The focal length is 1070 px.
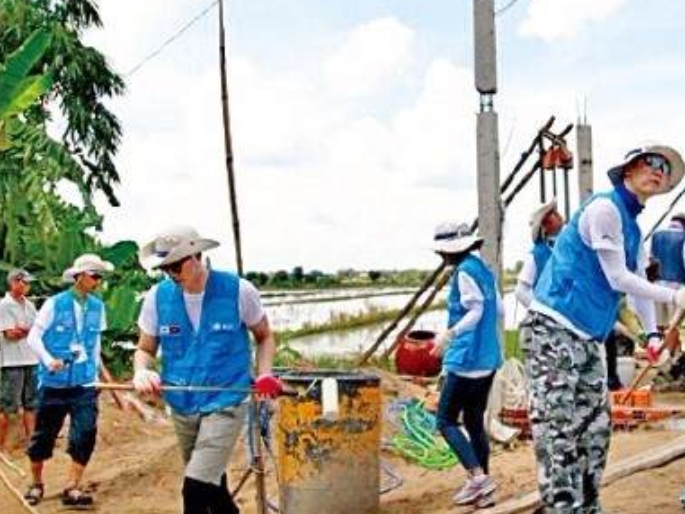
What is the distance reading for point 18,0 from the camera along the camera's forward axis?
18324mm

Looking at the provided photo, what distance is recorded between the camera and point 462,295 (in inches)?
258

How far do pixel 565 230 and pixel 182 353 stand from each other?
1930 millimetres

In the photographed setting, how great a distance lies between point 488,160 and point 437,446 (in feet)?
7.73

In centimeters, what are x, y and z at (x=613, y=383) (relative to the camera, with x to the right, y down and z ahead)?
(269, 126, 1049)

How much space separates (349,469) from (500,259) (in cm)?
248

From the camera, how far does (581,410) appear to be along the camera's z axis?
190 inches

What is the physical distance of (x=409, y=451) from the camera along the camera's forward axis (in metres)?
8.84

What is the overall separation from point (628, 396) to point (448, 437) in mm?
3408

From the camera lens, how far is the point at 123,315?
43.8ft

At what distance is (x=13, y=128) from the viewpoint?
1323cm

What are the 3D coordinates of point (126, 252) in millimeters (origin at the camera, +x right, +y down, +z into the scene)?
(-2762, -57, 14017)

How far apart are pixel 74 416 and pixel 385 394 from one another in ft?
11.3

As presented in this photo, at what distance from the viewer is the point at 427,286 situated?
438 inches

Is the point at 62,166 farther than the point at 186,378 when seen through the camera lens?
Yes

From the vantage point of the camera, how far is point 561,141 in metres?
11.7

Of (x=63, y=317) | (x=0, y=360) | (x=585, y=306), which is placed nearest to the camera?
(x=585, y=306)

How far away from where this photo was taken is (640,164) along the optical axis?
481 centimetres

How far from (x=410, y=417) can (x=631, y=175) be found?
15.9 feet

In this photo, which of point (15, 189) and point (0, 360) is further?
point (15, 189)

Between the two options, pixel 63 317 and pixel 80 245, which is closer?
pixel 63 317

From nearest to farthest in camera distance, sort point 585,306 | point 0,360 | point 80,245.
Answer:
point 585,306
point 0,360
point 80,245

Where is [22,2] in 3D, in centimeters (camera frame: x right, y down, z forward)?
(-531, -424, 1830)
